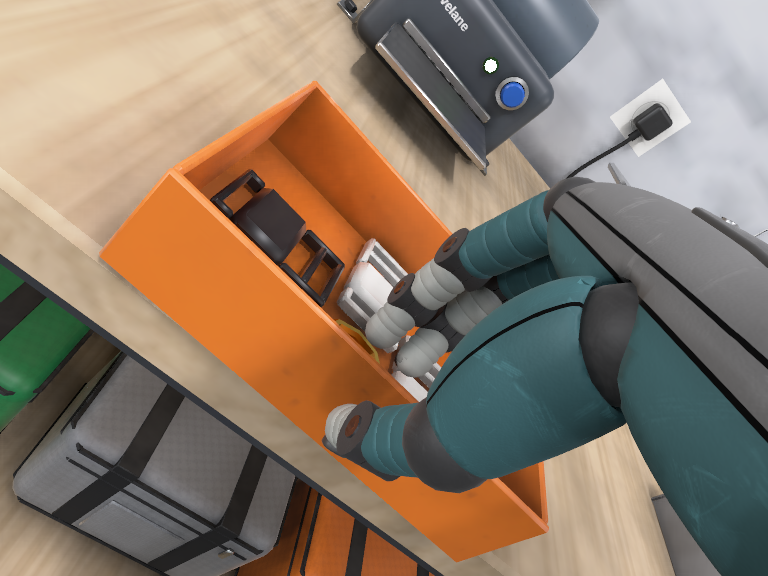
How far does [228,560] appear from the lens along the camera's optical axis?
1.879ft

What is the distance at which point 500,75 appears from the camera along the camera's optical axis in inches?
17.74

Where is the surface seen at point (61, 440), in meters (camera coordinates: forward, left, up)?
(0.490, 0.303, -0.143)

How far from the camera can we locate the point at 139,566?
0.61 metres

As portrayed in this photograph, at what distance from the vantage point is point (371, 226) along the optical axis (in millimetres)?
257

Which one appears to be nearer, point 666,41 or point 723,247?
point 723,247

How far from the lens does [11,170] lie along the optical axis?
14.2 centimetres

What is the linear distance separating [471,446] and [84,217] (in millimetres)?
129

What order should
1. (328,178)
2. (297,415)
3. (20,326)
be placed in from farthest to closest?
1. (20,326)
2. (328,178)
3. (297,415)

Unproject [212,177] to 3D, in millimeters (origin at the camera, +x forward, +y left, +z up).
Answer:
(189, 62, 40)

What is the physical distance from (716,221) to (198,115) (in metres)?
0.20

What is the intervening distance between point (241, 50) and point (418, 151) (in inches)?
6.73

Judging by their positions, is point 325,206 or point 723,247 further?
point 325,206

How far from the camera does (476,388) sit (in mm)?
84

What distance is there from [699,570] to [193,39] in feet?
1.40

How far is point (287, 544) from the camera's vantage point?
63.6 cm

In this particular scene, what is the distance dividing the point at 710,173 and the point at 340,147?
0.74 metres

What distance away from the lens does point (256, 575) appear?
0.64 meters

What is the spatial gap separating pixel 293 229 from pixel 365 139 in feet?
0.20

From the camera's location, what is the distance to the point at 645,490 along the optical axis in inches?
15.30

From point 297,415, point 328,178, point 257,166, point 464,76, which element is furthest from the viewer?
point 464,76

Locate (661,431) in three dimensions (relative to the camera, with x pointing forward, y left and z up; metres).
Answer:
(0.061, -0.032, -0.017)

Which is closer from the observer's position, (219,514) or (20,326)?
(20,326)
